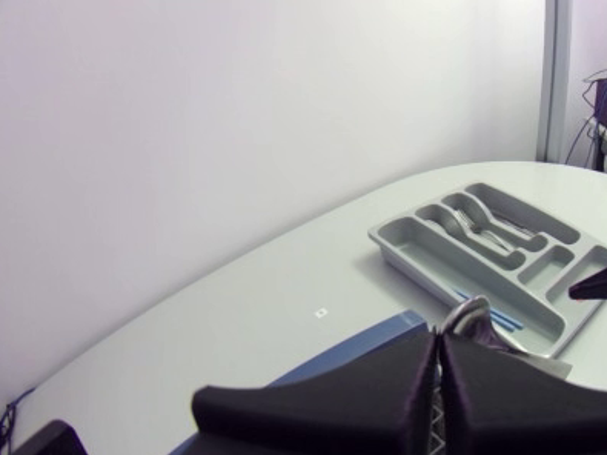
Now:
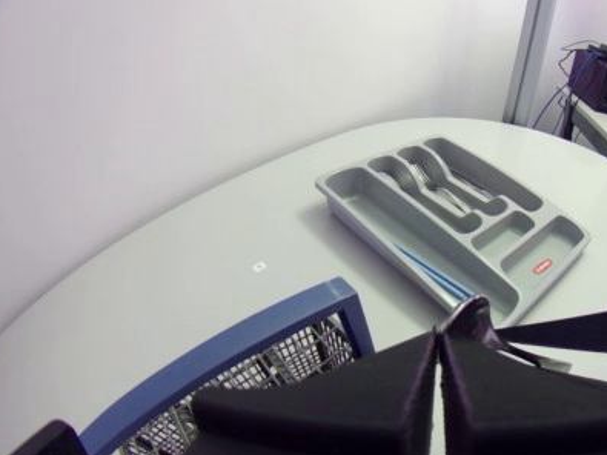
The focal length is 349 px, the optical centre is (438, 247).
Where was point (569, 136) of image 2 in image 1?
[601, 166]
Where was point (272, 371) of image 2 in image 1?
hidden
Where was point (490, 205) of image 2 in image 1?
[532, 242]
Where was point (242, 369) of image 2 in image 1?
hidden
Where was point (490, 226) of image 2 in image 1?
[534, 262]
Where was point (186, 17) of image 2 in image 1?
[230, 83]
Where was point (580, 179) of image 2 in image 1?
out of view
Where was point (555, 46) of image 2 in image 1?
[577, 79]
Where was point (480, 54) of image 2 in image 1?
[507, 97]
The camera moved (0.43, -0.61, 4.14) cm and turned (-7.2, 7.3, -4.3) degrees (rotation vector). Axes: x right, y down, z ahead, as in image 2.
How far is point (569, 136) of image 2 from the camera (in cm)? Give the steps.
In image 1: (601, 166)
Lens distortion: too large to triangulate
Estimated depth ≈ 139.3 cm
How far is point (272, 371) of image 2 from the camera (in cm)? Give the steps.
In image 1: hidden, so can't triangulate
Estimated depth ≈ 22.3 cm
